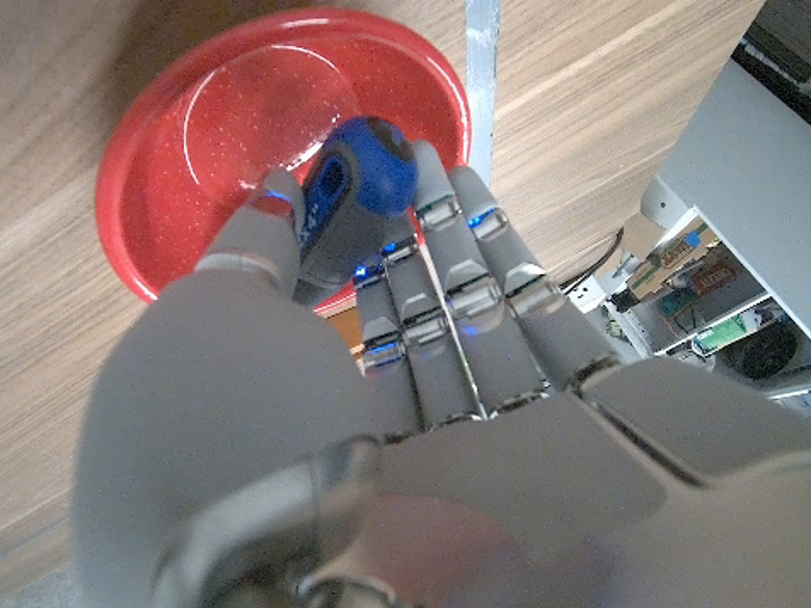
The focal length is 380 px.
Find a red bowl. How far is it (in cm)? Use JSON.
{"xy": [229, 154], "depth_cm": 18.7}
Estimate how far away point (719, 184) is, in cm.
126.7
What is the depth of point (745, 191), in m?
1.234
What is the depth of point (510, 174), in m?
0.307
